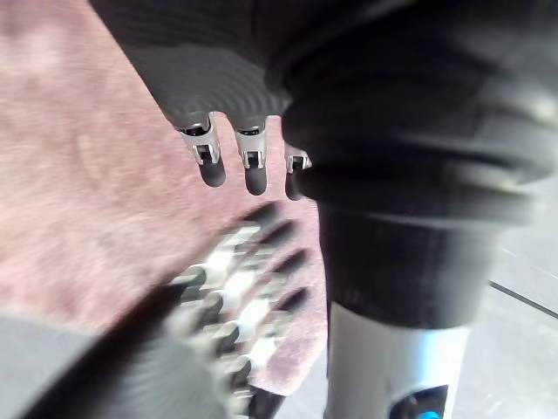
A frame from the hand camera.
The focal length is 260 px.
Q1. Can you tell if pixel (393, 88) is more than 0.038 m away from the camera? Yes or no?
A1. yes

Q2. Range to pixel (403, 333)?
A2. about 0.062 m

Q3. Estimate how far from the lens pixel (193, 58) is.
A3. about 0.072 m

Q4. Tell me the distance from the viewpoint to pixel (419, 24).
A4. about 0.043 m

